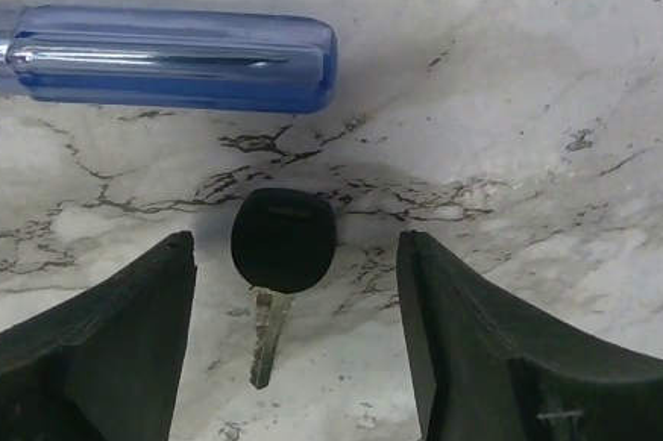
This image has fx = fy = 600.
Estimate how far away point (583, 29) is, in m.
0.139
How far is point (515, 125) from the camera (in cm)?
14.7
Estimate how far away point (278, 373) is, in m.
0.172
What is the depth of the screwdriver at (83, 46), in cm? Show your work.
True span ≈ 2.0 cm
Opposite edges: (82, 101), (85, 6)
Apparent span = √((85 - 82)² + (101 - 6)²) = 95 px
Depth = focal length × true span / apparent span = 600 × 2.0 / 95 = 12.6 cm
